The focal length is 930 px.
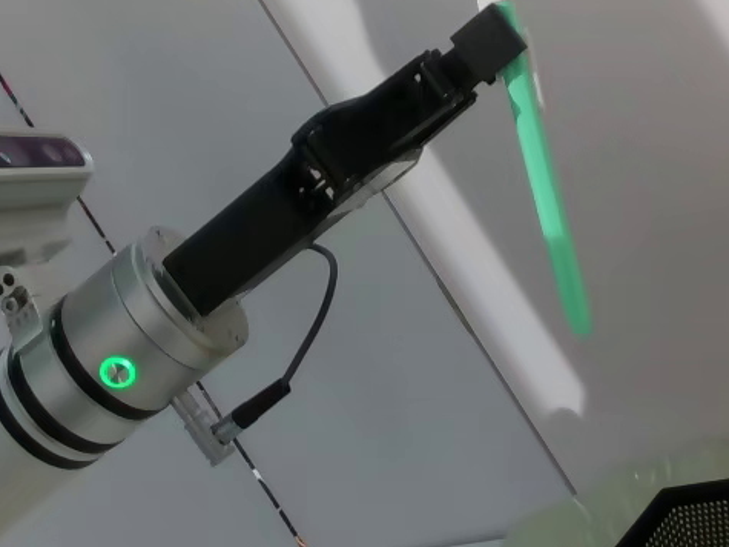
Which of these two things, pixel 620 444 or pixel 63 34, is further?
pixel 63 34

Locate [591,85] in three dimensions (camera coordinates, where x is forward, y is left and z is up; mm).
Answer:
(528, -129, 107)

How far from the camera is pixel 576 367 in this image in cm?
63.3

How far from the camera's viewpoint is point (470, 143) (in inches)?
23.89

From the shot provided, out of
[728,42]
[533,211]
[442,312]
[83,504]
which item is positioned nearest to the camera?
[728,42]

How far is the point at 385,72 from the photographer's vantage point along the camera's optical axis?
62.8 centimetres

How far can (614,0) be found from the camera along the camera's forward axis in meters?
0.50

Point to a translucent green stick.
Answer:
[550,205]

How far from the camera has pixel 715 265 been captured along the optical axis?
0.53m

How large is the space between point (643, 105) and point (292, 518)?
0.64 metres

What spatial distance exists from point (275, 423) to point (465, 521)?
0.750 ft

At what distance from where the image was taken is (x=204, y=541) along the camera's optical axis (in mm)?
953

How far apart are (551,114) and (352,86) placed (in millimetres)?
161

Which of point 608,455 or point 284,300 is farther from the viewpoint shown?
point 284,300

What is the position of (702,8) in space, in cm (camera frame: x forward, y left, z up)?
(46.9, -16.9, 13.3)

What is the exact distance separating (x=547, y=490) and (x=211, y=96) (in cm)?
41.2

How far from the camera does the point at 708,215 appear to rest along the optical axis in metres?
0.52

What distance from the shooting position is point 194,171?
0.83m
